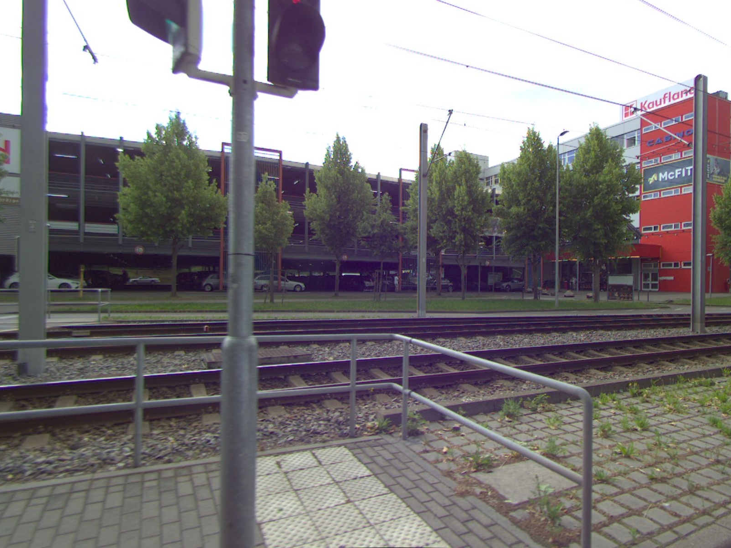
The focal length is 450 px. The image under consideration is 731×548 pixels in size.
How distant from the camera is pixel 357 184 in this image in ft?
108

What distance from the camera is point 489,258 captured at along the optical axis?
161 feet

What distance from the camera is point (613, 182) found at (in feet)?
110

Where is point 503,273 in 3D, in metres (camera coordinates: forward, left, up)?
(54.45, -17.10, 0.02)

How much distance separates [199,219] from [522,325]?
21987mm

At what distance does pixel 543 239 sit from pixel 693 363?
1090 inches

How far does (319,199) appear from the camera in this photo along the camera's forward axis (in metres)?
31.2

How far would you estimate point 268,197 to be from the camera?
25704 mm

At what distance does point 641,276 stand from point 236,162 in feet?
214

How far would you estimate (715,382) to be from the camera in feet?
19.0

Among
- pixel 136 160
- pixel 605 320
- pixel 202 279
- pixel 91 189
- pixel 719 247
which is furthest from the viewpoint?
pixel 719 247

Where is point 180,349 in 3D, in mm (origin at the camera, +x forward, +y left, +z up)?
(8752, 3472, -1372)

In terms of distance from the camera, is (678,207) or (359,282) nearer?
(359,282)

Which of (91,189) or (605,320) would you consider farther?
(91,189)

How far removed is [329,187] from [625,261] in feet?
148

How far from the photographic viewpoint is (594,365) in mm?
7018

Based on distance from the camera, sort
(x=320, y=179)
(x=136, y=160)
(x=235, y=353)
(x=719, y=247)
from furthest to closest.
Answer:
(x=719, y=247), (x=320, y=179), (x=136, y=160), (x=235, y=353)

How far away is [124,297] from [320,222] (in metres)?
13.0

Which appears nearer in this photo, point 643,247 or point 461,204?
point 461,204

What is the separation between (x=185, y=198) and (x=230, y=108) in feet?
89.5

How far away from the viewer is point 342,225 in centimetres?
3222

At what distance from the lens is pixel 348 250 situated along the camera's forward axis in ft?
138

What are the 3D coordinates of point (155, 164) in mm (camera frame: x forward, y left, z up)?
(27945, 12509, 6292)
